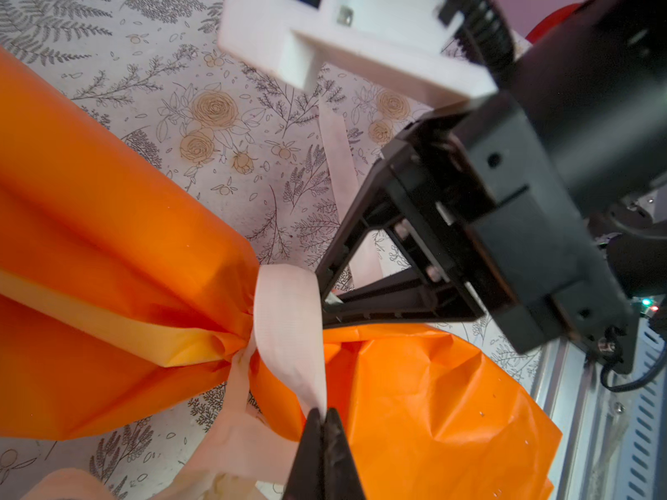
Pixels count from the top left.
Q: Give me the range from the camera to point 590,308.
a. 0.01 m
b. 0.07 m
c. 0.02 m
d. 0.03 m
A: b. 0.07 m
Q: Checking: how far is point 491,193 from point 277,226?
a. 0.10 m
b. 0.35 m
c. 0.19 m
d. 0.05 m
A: c. 0.19 m
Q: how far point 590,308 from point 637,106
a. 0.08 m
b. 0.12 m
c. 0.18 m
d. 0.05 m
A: d. 0.05 m
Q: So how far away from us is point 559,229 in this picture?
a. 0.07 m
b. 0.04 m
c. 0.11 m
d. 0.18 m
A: a. 0.07 m
